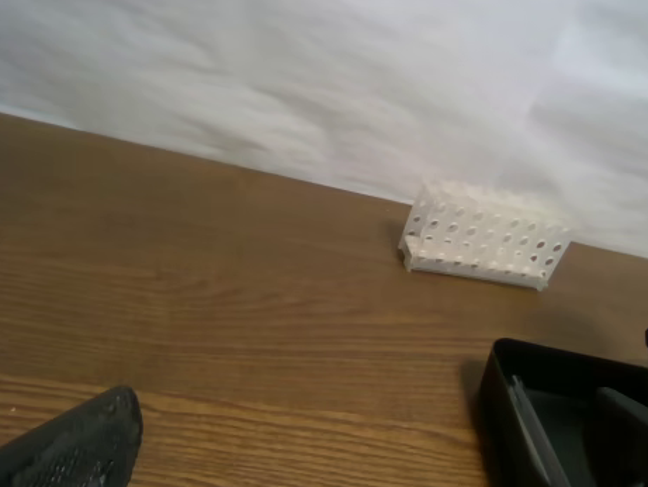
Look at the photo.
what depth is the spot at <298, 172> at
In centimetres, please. About 63.9 centimetres.
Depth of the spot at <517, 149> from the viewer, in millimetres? Depth: 618 millimetres.
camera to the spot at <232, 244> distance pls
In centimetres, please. I'd estimate 47.1 centimetres.
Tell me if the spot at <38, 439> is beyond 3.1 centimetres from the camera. yep
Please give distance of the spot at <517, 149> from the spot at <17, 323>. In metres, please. Around 0.592 metres.
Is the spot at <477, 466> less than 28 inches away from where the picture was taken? yep
